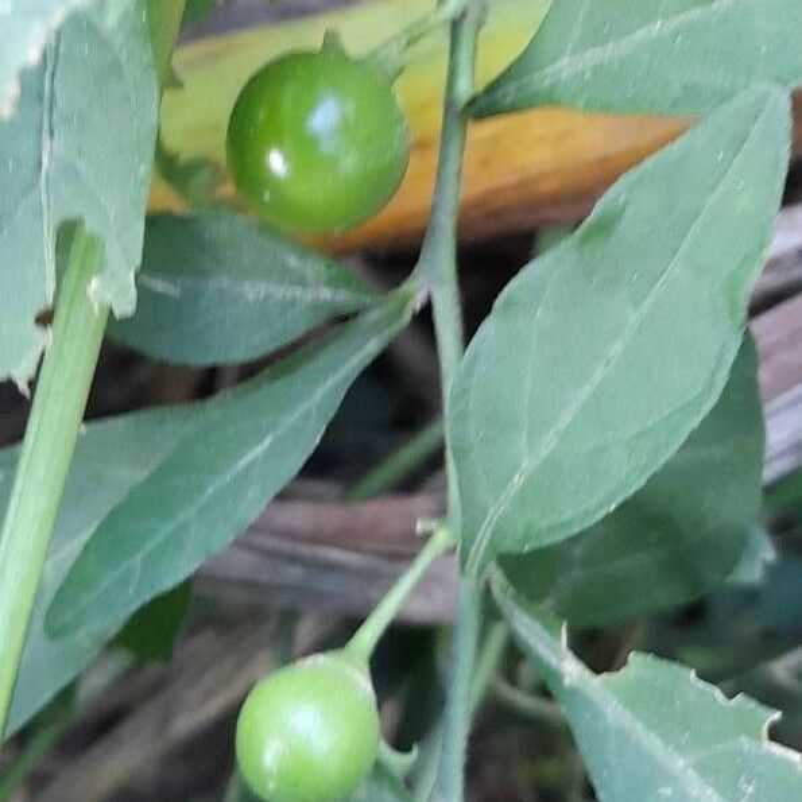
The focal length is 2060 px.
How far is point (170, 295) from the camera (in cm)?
16.3
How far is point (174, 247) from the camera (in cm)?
16.2
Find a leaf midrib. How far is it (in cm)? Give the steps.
Location: (605, 364)
Edges: (472, 566), (767, 105)
Span in pixels = √((767 − 472)² + (566 − 105)²) = 547 px
True span ≈ 3.9 cm
Distance from the camera = focal length × true span ÷ span in pixels = 2060 × 3.9 ÷ 547 = 14.7 cm
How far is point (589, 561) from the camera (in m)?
0.190
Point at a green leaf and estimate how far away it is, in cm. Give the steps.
Location: (615, 337)
Edges: (465, 560), (781, 95)
Span in pixels = √((781 − 465)² + (560 − 95)²) = 562 px
True span ≈ 3.9 cm
Distance from the camera = focal length × true span ÷ span in pixels = 2060 × 3.9 ÷ 562 = 14.3 cm
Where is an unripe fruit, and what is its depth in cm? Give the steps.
Location: (317, 140)
Edges: (281, 227), (352, 58)
Span in pixels = √((352 − 281)² + (227 − 58)²) = 183 px
True span ≈ 1.4 cm
Distance from the camera = focal length × true span ÷ span in pixels = 2060 × 1.4 ÷ 183 = 15.8 cm
